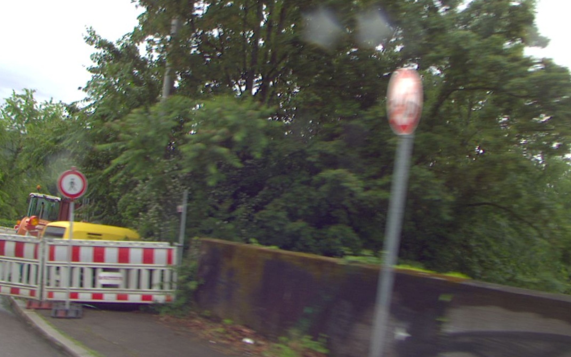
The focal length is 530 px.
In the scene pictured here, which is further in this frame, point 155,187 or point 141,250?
point 155,187

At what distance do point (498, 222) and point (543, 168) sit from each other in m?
3.31

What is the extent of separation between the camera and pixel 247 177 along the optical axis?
1175 centimetres

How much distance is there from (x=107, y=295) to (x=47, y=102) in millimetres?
48683

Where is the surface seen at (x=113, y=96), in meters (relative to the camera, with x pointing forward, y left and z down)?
(11.87, 3.91, -1.78)

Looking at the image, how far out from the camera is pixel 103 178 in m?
12.6

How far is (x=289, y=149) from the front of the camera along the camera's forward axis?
1057 centimetres

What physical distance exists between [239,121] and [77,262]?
3393 mm

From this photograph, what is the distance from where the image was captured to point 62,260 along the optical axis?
814 centimetres

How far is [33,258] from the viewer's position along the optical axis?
8.10 meters

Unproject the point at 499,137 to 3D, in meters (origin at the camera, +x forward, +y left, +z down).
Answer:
(9.09, -3.50, -0.63)

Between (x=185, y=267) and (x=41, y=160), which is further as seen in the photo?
(x=41, y=160)

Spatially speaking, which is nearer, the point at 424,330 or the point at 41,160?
the point at 424,330

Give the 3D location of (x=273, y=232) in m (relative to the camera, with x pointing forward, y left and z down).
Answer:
(11.38, 0.27, 1.12)

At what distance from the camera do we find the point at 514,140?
8851 millimetres

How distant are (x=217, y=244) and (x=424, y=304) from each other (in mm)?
3688

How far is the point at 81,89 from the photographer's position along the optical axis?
12565 mm

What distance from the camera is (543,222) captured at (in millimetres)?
10179

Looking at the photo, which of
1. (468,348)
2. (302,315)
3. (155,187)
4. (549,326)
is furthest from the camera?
(155,187)

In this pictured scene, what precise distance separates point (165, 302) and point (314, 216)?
12.1ft

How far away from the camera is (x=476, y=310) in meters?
4.78

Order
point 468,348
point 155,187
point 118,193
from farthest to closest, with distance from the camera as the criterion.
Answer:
point 118,193
point 155,187
point 468,348

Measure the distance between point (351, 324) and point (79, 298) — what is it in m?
4.70
